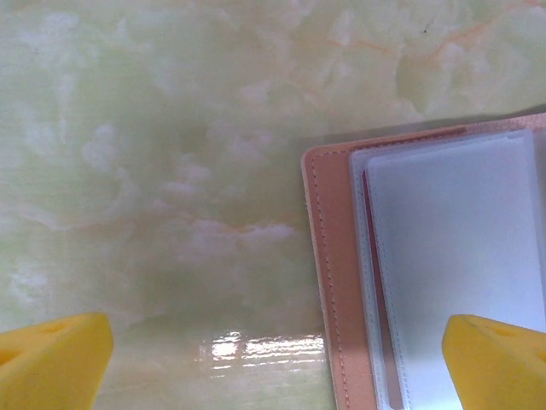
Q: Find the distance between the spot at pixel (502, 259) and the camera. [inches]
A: around 4.8 inches
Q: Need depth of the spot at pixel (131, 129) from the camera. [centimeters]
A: around 11.3 centimeters
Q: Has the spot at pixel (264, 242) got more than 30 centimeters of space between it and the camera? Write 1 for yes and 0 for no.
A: 0
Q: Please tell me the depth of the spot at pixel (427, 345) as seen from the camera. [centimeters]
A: around 12.2 centimeters
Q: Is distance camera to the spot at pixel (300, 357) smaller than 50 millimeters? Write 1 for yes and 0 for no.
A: 0
